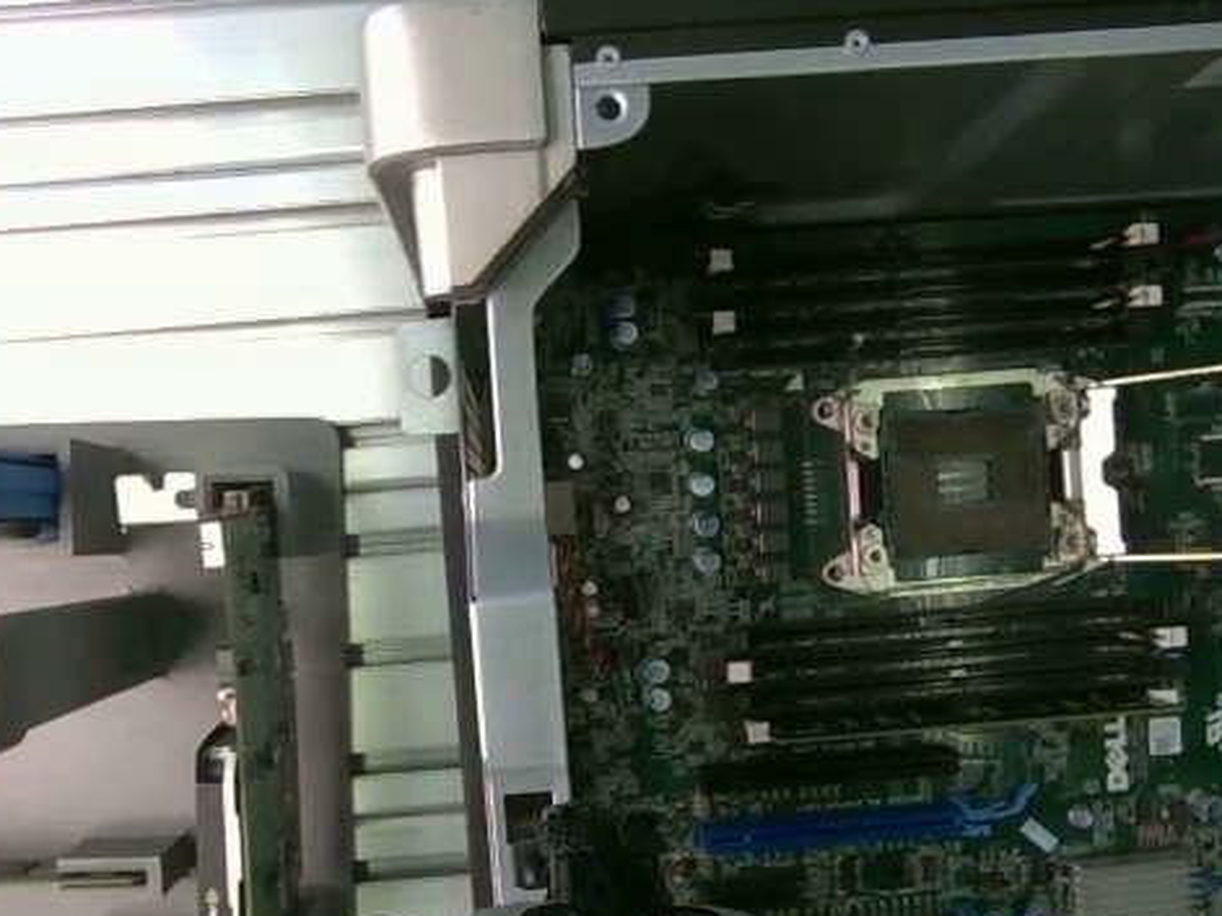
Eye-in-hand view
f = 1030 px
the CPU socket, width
about 8.0 centimetres
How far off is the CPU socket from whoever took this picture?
about 35.1 centimetres
